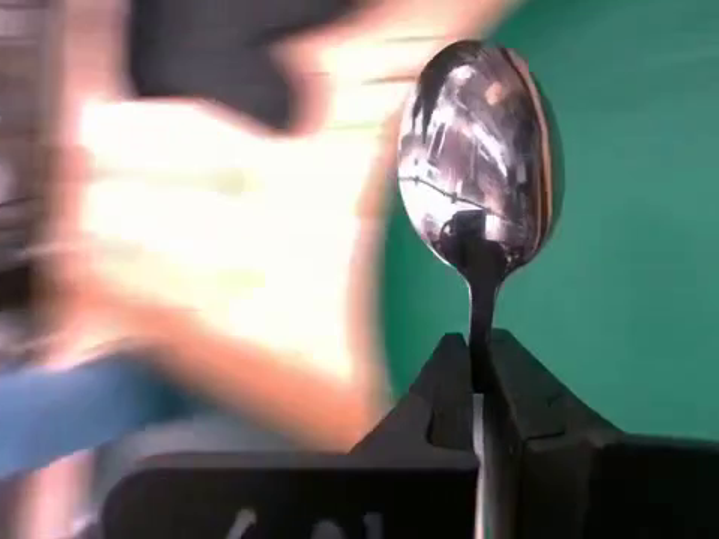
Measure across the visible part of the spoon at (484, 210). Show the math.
Real size ≈ 3.2 cm
Opposite edges: (420, 235), (559, 182)
Size in the image = √((559 − 420)² + (235 − 182)²) = 149 px
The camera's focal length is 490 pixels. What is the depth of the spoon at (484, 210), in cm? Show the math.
Distance from the camera = focal length × real size / size in the image = 490 × 3.2 / 149 = 10.5 cm
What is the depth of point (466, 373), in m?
0.09
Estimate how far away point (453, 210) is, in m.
0.10
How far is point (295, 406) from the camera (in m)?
0.30
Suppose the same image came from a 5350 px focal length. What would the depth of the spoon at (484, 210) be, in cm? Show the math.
Distance from the camera = focal length × real size / size in the image = 5350 × 3.2 / 149 = 114.9 cm
